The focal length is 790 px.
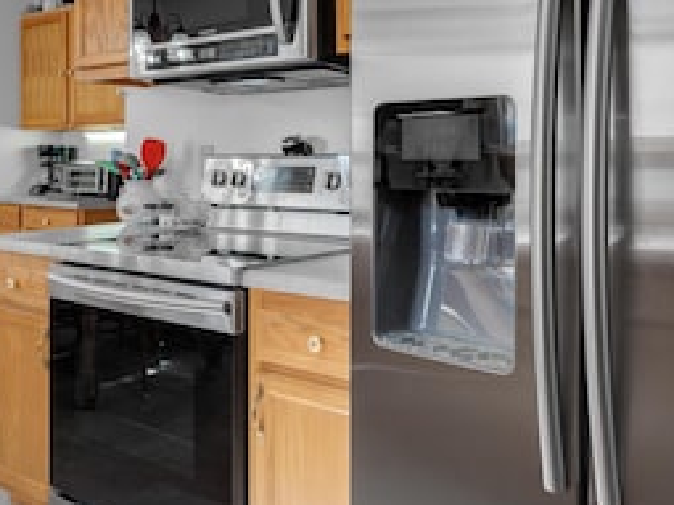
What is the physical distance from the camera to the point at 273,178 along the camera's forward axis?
2.45 meters

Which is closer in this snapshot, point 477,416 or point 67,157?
point 477,416

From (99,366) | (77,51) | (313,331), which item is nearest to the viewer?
(313,331)

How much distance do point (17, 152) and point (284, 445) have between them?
4.33 m

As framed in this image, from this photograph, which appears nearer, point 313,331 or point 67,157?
point 313,331

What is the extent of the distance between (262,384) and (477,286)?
0.63 meters

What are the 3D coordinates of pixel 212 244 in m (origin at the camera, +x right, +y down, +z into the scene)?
(-0.34, -0.03, 2.21)

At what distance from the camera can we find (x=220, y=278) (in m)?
1.75

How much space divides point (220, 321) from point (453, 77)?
83 cm

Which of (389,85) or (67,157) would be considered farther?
(67,157)

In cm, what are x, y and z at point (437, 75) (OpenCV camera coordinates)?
(15, -27, 115)

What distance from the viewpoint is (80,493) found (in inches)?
86.8

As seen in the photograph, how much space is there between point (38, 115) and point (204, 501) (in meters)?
3.99

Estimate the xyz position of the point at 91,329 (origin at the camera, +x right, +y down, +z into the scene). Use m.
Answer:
(-0.62, 0.19, 2.10)

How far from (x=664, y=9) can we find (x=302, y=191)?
5.14ft

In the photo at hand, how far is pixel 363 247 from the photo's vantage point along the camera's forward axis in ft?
4.32

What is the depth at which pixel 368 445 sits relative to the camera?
1333mm

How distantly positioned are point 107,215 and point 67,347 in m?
2.48

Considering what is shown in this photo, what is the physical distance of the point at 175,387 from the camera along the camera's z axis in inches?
73.9

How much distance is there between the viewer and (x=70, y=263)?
85.3 inches

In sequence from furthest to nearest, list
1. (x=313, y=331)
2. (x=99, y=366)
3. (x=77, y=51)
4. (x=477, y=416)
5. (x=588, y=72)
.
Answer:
(x=77, y=51) > (x=99, y=366) > (x=313, y=331) > (x=477, y=416) > (x=588, y=72)

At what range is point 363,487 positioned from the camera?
135 cm

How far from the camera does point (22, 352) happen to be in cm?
245
